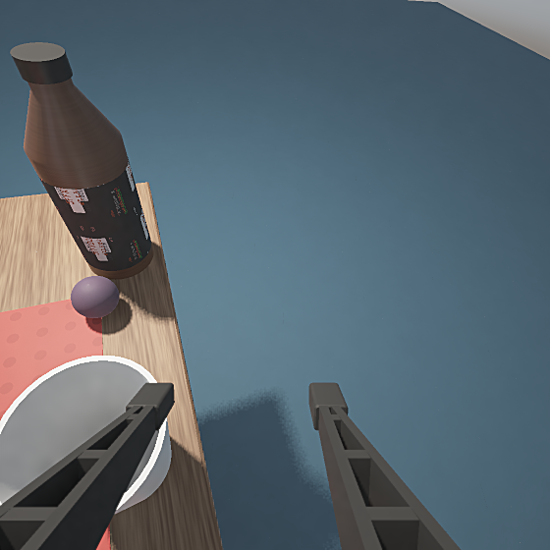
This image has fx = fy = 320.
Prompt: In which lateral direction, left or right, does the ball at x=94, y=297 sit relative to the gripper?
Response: Left

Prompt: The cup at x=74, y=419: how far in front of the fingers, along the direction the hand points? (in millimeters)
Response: 89 mm

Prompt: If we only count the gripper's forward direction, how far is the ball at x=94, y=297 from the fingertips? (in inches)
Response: 7.0 in

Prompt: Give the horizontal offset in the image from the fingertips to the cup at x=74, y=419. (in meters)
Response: 0.116 m left

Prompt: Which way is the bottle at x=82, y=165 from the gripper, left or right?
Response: Left

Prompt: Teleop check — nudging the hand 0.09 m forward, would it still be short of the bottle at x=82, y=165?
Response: Yes

